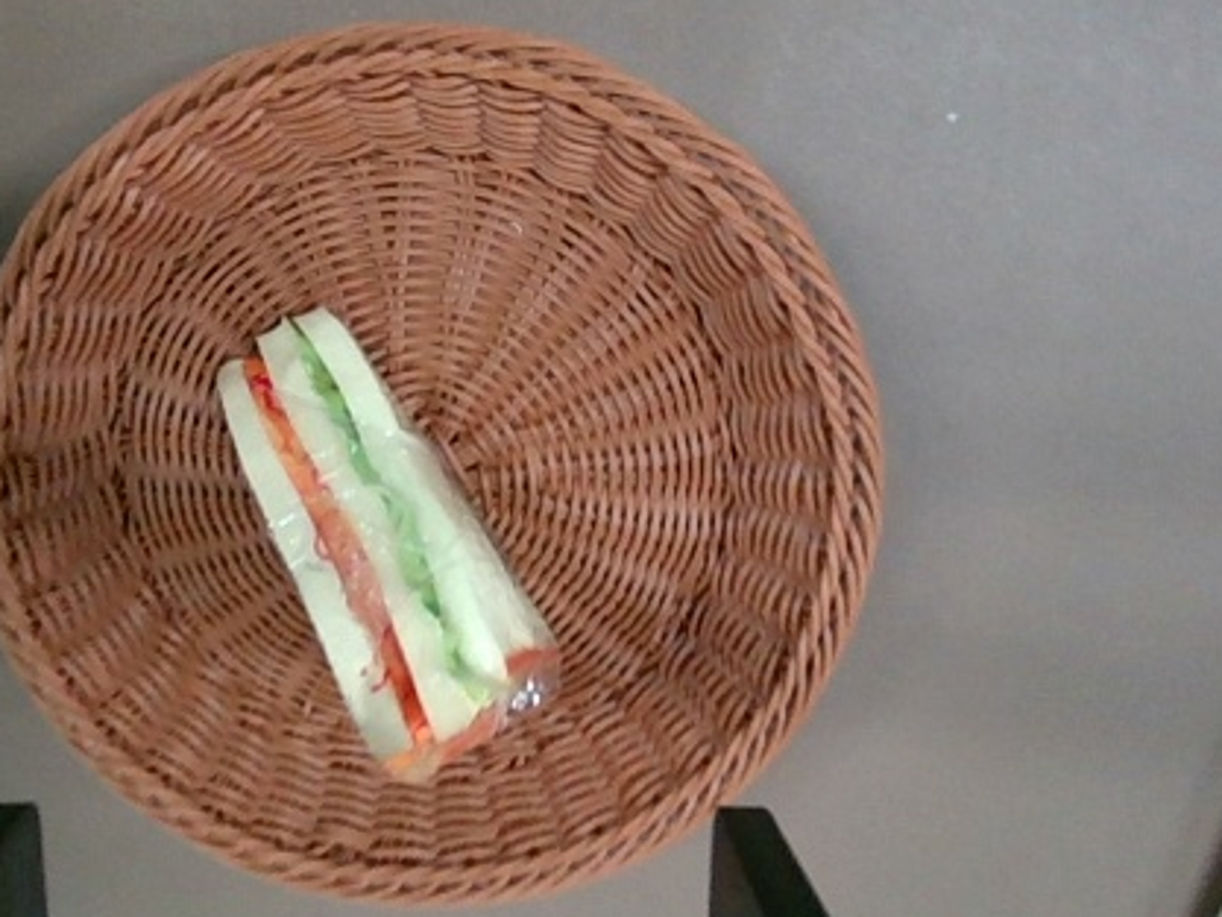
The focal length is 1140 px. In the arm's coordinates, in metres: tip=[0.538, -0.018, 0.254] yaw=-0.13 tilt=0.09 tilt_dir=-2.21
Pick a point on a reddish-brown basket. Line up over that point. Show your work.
Reddish-brown basket: pixel (596, 303)
Spot straight below the gripper: (453, 481)
Gap right in the picture ≈ 0.046 m
Gap up in the picture ≈ 0.048 m
Picture right, in the arm's axes = (cos(yaw), sin(yaw)) = (cos(-0.13), sin(-0.13)) = (0.992, -0.130)
Picture up, in the arm's axes = (-sin(yaw), cos(yaw)) = (0.130, 0.992)
Move = gap right × picture right + gap up × picture up = 0.046 × (0.992, -0.130) + 0.048 × (0.130, 0.992) = (0.052, 0.042) m
Goal = tip + move = (0.538, -0.018) + (0.052, 0.042) = (0.590, 0.024) m
Length of the move = √(0.052² + 0.042²) = 0.067 m
Lined up before moving (within 0.02 m)? 0.067 ≥ 0.02, so no
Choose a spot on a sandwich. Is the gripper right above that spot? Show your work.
Sandwich: pixel (435, 640)
Spot straight below the gripper: (453, 481)
Gap right in the picture ≈ -0.003 m
Gap up in the picture ≈ -0.033 m
Picture right, in the arm's axes = (cos(yaw), sin(yaw)) = (cos(-0.13), sin(-0.13)) = (0.992, -0.130)
Picture up, in the arm's axes = (-sin(yaw), cos(yaw)) = (0.130, 0.992)
Move = gap right × picture right + gap up × picture up = -0.003 × (0.992, -0.130) + (-0.033) × (0.130, 0.992) = (-0.007, -0.032) m
Goal = tip + move = (0.538, -0.018) + (-0.007, -0.032) = (0.531, -0.050) m
Length of the move = √((-0.007)² + (-0.032)²) = 0.033 m
Lined up (within 0.02 m)? 0.033 ≥ 0.02, so no
